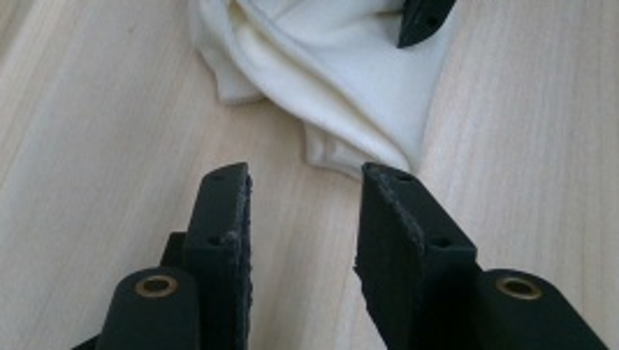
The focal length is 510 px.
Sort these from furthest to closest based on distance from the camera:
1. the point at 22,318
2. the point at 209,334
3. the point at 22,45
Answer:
the point at 22,45, the point at 22,318, the point at 209,334

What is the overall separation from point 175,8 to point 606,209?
0.512ft

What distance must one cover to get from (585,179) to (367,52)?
0.09 metres

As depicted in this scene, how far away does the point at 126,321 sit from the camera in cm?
6.0

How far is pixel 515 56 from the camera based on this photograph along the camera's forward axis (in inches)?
7.19

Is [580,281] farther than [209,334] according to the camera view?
Yes

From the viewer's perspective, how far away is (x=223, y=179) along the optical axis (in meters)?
0.09

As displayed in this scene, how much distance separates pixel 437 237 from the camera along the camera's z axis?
0.08m

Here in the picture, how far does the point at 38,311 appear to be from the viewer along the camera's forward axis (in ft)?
0.43

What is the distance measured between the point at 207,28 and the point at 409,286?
0.328ft

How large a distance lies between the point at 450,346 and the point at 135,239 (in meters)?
0.10

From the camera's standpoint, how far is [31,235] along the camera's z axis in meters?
0.14

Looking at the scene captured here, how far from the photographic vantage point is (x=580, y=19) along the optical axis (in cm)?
19.3

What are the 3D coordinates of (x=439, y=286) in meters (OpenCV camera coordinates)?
(0.019, 0.016, 0.075)

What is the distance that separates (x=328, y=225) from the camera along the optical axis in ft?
0.50

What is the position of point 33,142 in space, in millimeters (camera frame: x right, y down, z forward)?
(-83, -10, 145)

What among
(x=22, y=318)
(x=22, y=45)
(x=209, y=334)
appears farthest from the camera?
(x=22, y=45)

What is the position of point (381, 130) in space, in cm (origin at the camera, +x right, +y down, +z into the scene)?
(1.9, -1.2, 13.6)

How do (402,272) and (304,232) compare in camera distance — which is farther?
(304,232)

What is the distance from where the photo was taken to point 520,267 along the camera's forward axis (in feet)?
0.53

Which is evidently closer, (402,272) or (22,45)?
(402,272)

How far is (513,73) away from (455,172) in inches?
1.75
